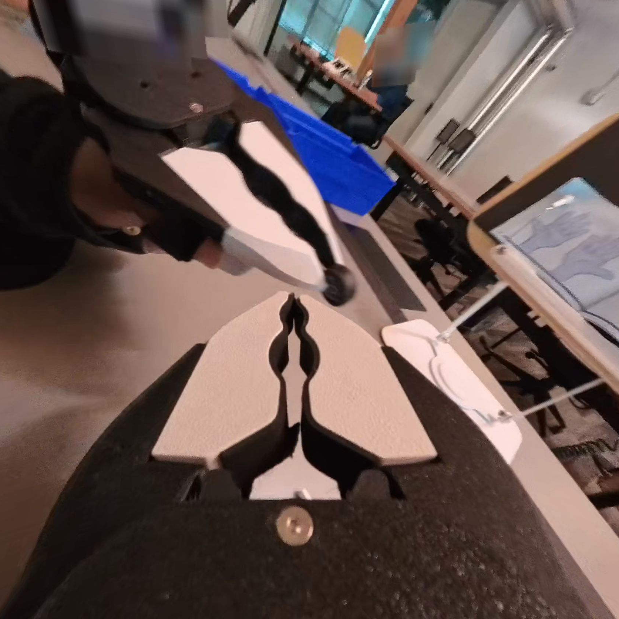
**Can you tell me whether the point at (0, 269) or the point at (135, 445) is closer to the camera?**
The point at (135, 445) sits closer.

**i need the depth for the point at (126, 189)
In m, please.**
The point at (126, 189) sits about 0.125 m away.

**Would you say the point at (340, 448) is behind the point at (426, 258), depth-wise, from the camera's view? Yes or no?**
No.

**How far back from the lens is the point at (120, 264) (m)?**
Approximately 0.273 m.

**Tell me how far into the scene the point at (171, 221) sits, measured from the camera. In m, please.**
0.136 m or so.

